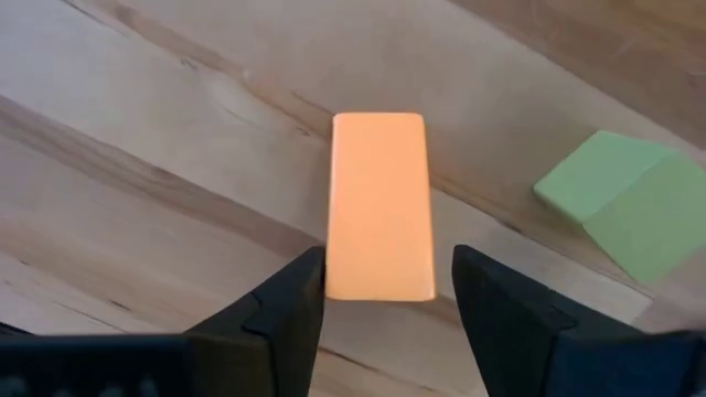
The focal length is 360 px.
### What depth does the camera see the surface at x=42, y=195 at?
0.134m

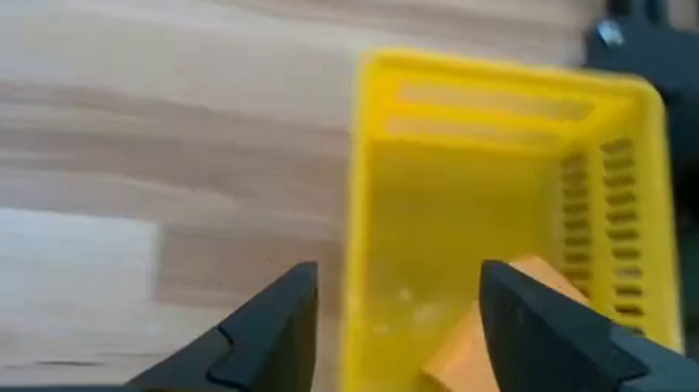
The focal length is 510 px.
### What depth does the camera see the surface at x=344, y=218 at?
0.222m

